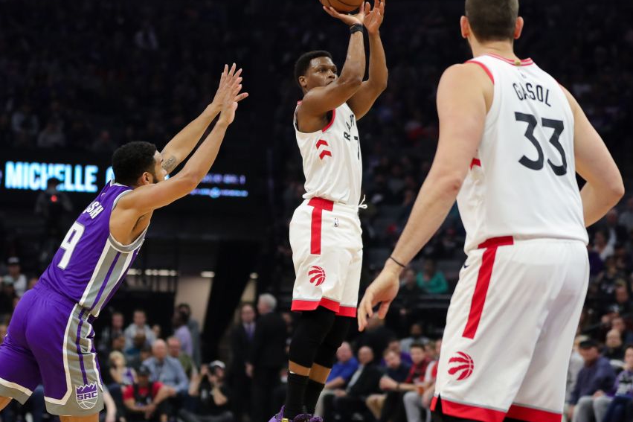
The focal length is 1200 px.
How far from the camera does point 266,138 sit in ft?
88.1

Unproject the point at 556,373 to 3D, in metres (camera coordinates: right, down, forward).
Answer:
(0.94, 0.64, 4.69)

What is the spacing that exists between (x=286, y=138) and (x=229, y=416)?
963 centimetres

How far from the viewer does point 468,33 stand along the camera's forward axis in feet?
16.2

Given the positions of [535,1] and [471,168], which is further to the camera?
[535,1]

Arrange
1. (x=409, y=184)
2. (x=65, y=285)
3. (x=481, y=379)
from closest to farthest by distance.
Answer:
(x=481, y=379), (x=65, y=285), (x=409, y=184)

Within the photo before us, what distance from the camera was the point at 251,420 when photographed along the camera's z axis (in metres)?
17.3

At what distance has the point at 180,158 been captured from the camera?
7.87 m

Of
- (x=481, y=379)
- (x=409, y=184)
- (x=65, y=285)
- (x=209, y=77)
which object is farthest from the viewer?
(x=209, y=77)

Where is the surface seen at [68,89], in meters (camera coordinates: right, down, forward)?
(-5.36, -2.63, 26.20)

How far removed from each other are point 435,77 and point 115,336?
1151 centimetres

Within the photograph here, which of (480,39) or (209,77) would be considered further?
(209,77)

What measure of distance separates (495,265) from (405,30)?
78.6ft

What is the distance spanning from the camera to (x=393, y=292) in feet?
14.8

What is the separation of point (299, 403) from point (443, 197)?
11.1ft

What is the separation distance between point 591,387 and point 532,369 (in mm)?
9984

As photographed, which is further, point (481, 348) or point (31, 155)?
point (31, 155)

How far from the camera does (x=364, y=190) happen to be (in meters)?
23.2

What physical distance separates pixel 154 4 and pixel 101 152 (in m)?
6.75

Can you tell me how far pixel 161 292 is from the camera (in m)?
22.0

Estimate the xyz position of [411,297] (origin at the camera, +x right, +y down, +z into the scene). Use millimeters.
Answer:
(1483, 1344, 18705)

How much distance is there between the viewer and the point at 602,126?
2390 centimetres

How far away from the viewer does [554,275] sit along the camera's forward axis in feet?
15.0
